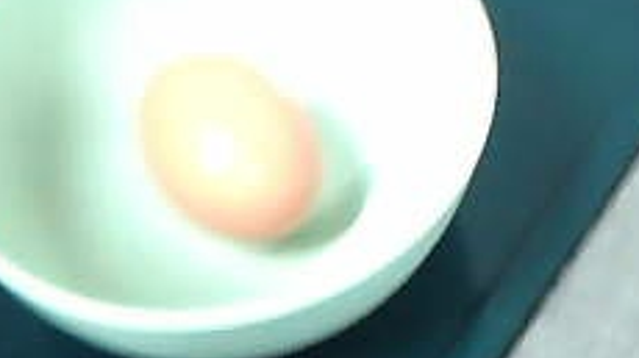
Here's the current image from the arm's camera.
Does the width of the egg exceed 100 millimetres? Return a boolean. Answer: false
Range to the egg? Answer: 309 millimetres
